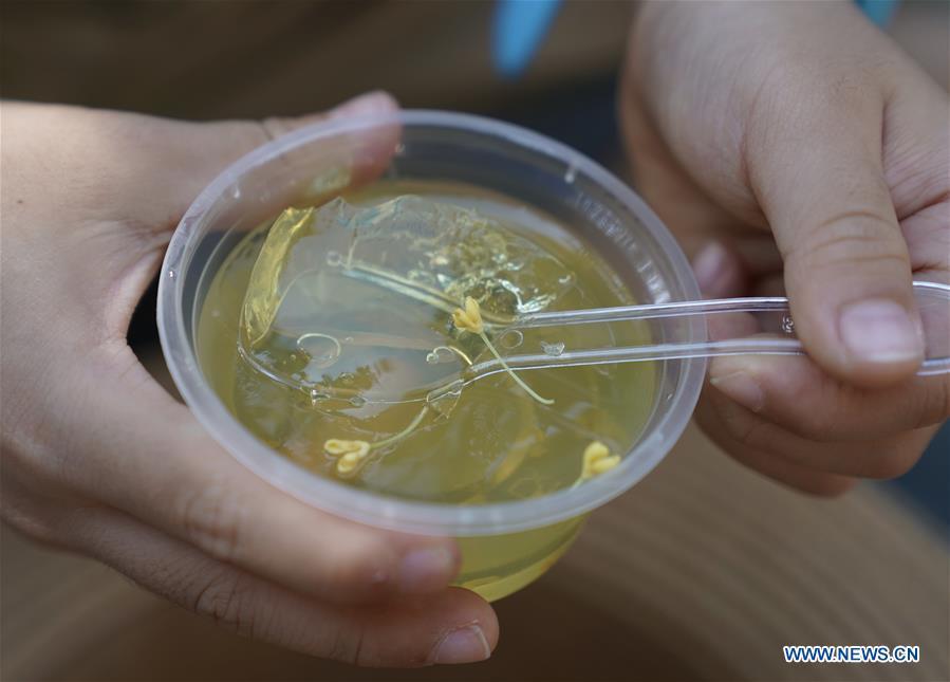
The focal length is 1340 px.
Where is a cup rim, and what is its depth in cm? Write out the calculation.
Pixel: (369, 499)
Opposite edges: (157, 300), (690, 415)
Apparent size = sqrt((690 - 157)^2 + (415 - 300)^2) = 545 px
Real size: about 9.8 cm
Distance from the camera = focal length * real size / apparent size = 1340 * 9.8 / 545 = 24.1 cm
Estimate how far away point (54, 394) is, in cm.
25.0
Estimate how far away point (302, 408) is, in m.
0.258
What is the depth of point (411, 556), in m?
0.234
